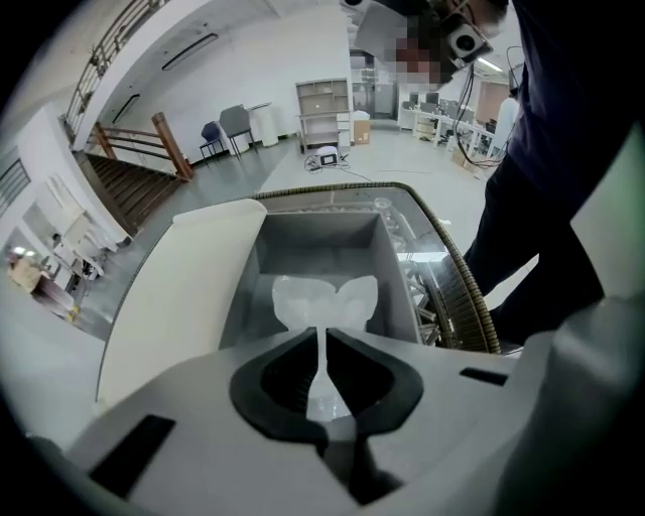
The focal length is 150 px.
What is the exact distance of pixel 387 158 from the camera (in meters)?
1.950

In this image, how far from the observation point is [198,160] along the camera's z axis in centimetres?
248.8

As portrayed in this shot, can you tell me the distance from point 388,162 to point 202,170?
10.094ft

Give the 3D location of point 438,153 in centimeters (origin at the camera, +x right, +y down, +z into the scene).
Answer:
(230.0, -204.1, 220.1)

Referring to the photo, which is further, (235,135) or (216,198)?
(235,135)

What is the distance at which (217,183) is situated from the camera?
149.5 centimetres

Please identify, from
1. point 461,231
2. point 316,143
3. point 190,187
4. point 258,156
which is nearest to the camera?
point 461,231

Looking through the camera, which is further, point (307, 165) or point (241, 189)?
point (307, 165)

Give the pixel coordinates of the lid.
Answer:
(172, 303)

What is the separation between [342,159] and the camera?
77.19 inches

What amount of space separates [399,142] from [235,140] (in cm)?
313.4

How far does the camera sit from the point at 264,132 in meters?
2.058

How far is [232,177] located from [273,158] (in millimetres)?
608

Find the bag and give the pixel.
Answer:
(325, 301)

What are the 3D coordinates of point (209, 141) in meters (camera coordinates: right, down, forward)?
(-2.274, -2.350, 2.211)

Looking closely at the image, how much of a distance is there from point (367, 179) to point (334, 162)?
0.638 meters

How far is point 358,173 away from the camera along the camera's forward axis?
167.5 centimetres

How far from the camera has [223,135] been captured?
2.182 meters

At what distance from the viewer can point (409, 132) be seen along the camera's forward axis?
306.4 centimetres
